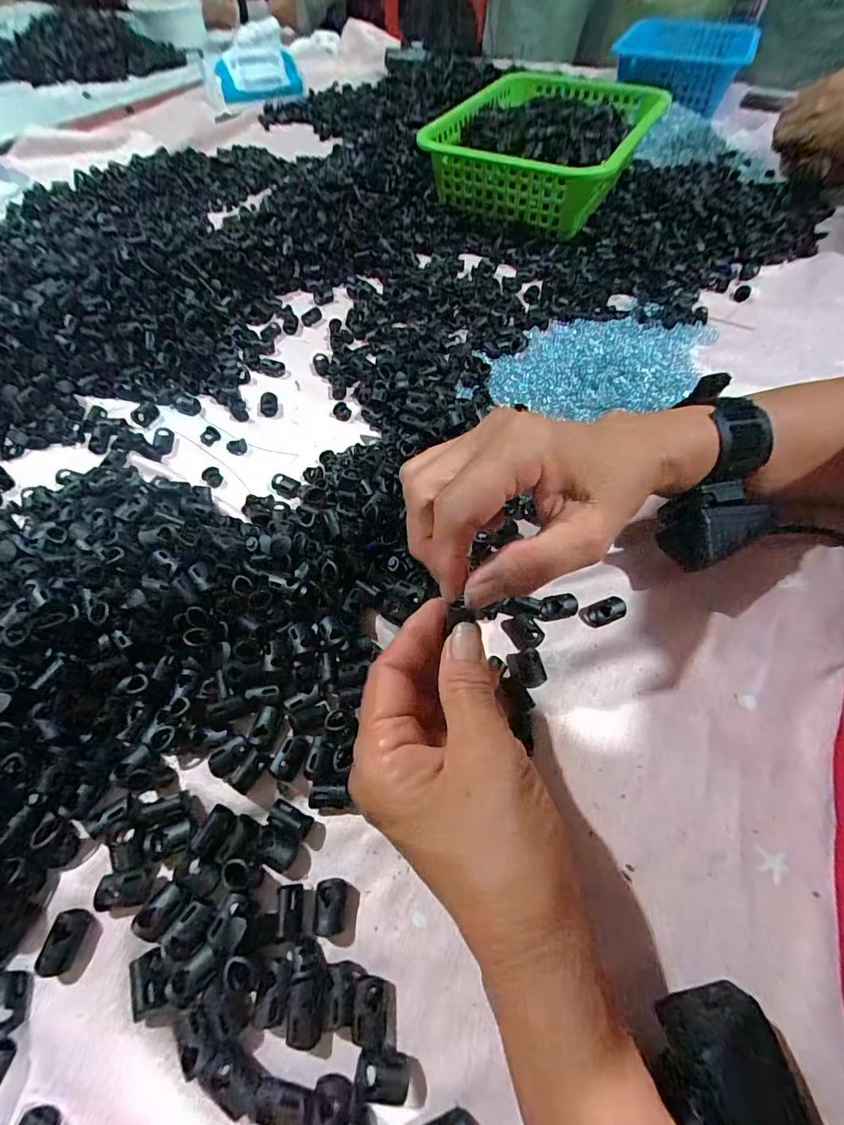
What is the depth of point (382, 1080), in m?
0.167
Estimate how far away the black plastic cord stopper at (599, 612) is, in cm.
27.5
